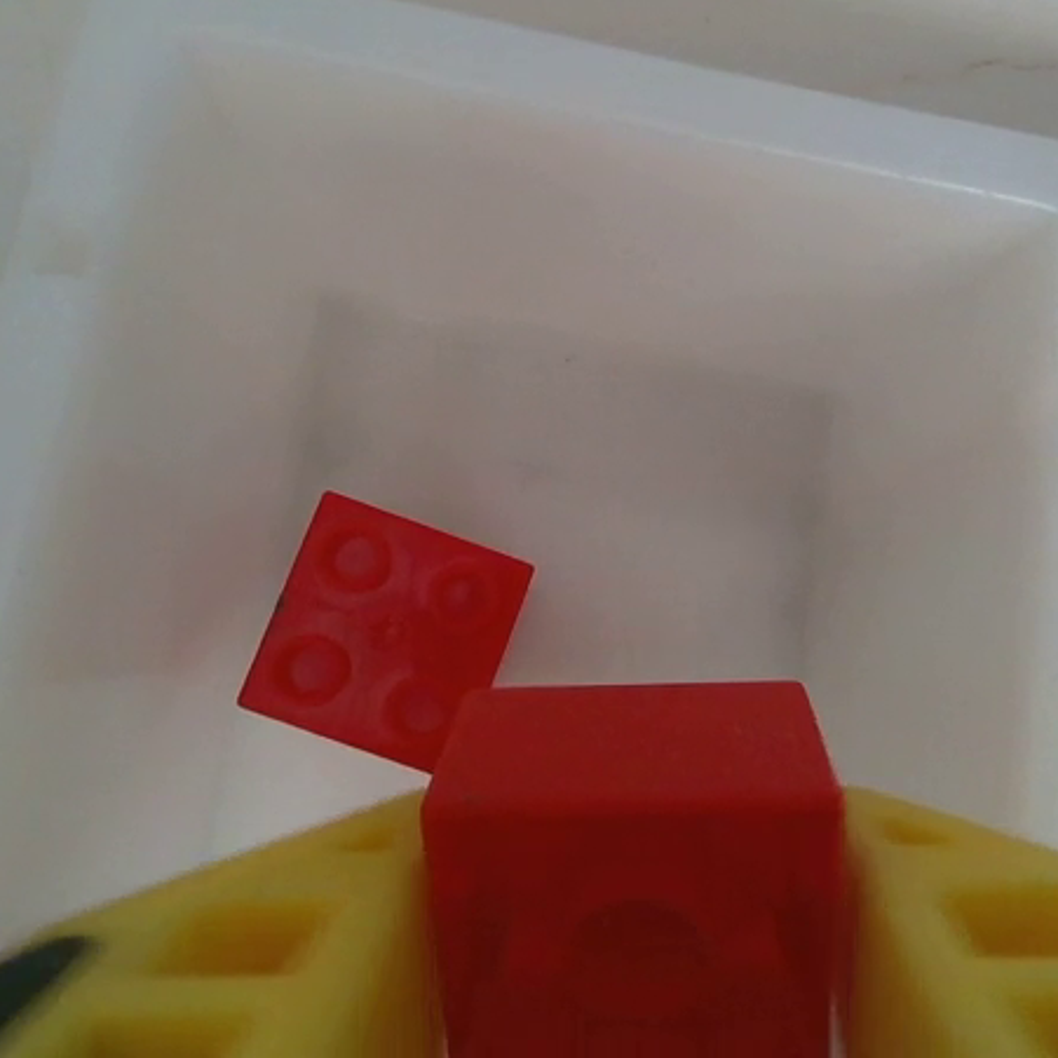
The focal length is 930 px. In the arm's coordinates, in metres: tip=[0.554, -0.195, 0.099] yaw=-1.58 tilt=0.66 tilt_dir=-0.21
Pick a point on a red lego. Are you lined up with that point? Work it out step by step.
Red lego: at (632, 815)
Going straight down, the gripper lands at: (638, 836)
Error right in the picture ≈ -0.004 m
Error up in the picture ≈ 0.006 m
Picture right, in the arm's axes = (cos(yaw), sin(yaw)) = (cos(-1.58), sin(-1.58)) = (-0.009, -1.000)
Picture up, in the arm's axes = (-sin(yaw), cos(yaw)) = (1.000, -0.009)
Move = error right · picture right + error up · picture up = -0.004 · (-0.009, -1.000) + 0.006 · (1.000, -0.009) = (0.006, 0.004) m
Target = tip + move = (0.554, -0.195) + (0.006, 0.004) = (0.560, -0.191) m
Distance to move = √(0.006² + 0.004²) = 0.007 m
Lined up (within 0.02 m)? 0.007 < 0.02, so yes
